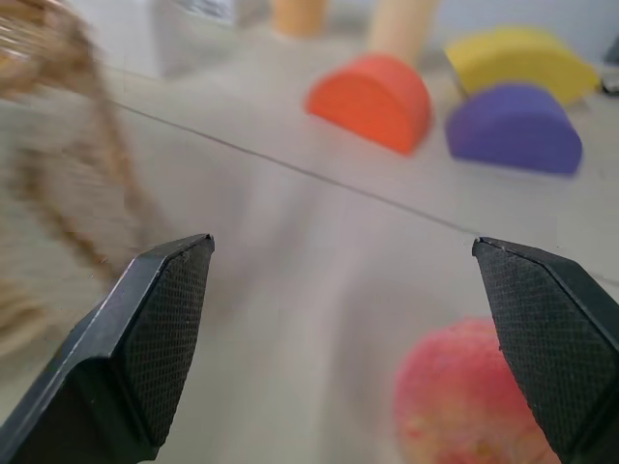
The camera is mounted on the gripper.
(1) Which is the more faraway one, point (153, 275) or point (485, 147)?
Solution: point (485, 147)
(2) Which is the more faraway one, point (186, 343) or point (77, 156)?
Solution: point (77, 156)
(3) Which is the more faraway one, point (380, 45) or point (42, 183)?
Solution: point (380, 45)
(4) How much distance lies between point (186, 343) and point (153, 275), point to point?
Solution: roughly 0.8 inches
(5) Can you tell how far point (557, 337) is from the camera?
Solution: roughly 2.7 inches
(6) Tell me the distance between point (77, 156) and point (557, 337).
Solution: roughly 6.0 inches
